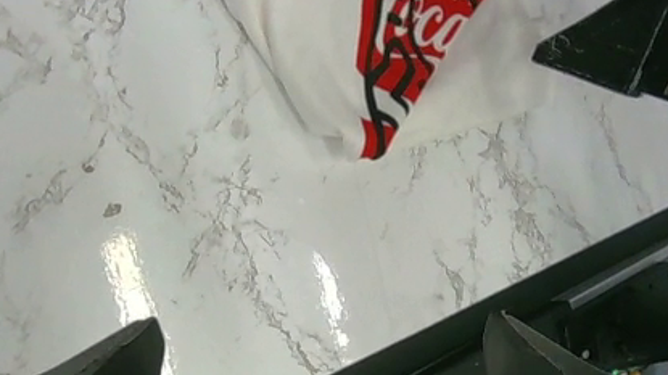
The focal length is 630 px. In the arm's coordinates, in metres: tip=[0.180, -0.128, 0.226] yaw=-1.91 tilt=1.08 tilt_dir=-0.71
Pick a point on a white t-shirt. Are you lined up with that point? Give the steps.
White t-shirt: at (311, 8)
Spot straight below the gripper: (91, 316)
Offset right in the image ≈ 0.118 m
Offset up in the image ≈ 0.187 m
Image right, in the arm's axes = (cos(yaw), sin(yaw)) = (cos(-1.91), sin(-1.91)) = (-0.333, -0.943)
Image up, in the arm's axes = (-sin(yaw), cos(yaw)) = (0.943, -0.333)
Move = offset right × image right + offset up × image up = 0.118 × (-0.333, -0.943) + 0.187 × (0.943, -0.333) = (0.137, -0.174) m
New position = tip + move = (0.180, -0.128) + (0.137, -0.174) = (0.317, -0.302) m
Length of the move = √(0.137² + (-0.174)²) = 0.221 m
Lined up (within 0.02 m)? 0.221 ≥ 0.02, so no
